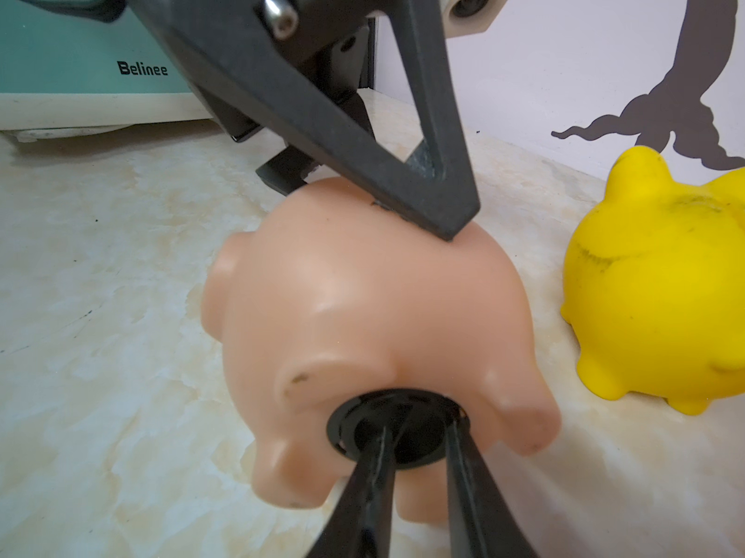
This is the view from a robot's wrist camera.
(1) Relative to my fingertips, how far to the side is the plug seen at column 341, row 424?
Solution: About 0.022 metres left.
